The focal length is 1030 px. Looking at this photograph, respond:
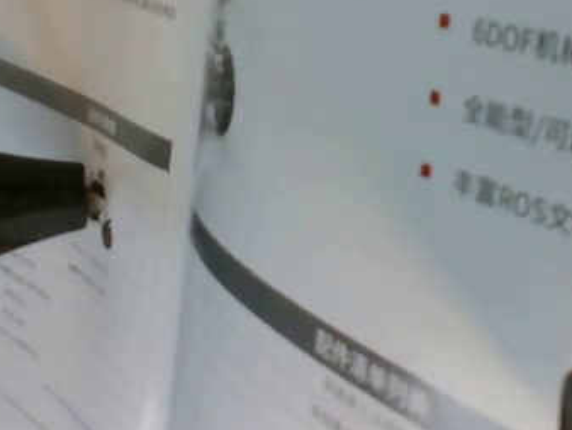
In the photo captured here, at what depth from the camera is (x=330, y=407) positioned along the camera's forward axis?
0.236 m

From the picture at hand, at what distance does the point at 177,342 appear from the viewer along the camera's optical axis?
0.955ft

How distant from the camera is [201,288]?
0.277 meters

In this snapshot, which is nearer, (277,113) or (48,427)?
(277,113)

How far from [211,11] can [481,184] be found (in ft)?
0.338

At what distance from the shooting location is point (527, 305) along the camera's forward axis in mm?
195

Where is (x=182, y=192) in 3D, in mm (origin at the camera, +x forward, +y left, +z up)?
(286, 28, 6)

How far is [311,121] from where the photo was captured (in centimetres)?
23.4

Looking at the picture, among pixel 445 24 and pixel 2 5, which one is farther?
pixel 2 5

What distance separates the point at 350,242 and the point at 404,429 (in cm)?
4.2

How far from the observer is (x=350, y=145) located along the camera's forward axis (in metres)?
0.224

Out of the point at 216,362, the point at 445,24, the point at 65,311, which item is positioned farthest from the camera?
the point at 65,311

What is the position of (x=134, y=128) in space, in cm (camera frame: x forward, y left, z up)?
(30.0, 4.4, 2.5)

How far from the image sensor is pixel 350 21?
221mm

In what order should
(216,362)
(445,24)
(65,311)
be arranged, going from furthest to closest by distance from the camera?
(65,311) → (216,362) → (445,24)

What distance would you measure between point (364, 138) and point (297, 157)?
0.074ft

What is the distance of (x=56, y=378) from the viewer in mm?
345

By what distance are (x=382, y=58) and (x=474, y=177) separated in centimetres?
3.4

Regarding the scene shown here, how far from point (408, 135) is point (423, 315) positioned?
0.038m

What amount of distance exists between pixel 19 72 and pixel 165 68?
0.083 metres

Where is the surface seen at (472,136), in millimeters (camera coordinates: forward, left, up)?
(199, -37, 15)

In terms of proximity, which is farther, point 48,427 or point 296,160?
point 48,427

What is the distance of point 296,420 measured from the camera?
0.246 m
